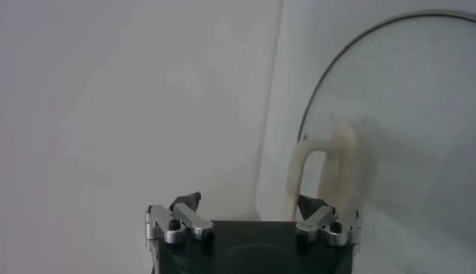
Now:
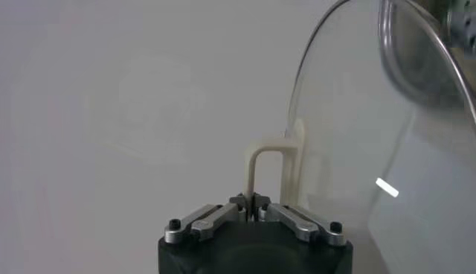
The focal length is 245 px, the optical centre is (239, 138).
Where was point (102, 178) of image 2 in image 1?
out of view
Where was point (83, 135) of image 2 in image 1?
out of view
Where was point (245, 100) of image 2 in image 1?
[79, 44]
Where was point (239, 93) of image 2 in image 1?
[69, 36]
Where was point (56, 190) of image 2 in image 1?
out of view
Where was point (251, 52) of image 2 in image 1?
out of view
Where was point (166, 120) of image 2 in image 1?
out of view
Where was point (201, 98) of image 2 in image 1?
[16, 42]
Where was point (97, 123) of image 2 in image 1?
out of view
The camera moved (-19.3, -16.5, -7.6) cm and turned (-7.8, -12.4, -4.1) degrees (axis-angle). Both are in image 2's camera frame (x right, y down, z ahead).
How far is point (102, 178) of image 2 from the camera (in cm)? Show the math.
In image 1: out of view, so can't triangulate
Depth ≈ 60.9 cm
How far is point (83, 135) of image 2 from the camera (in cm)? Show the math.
In image 1: out of view, so can't triangulate
Depth ≈ 58.9 cm
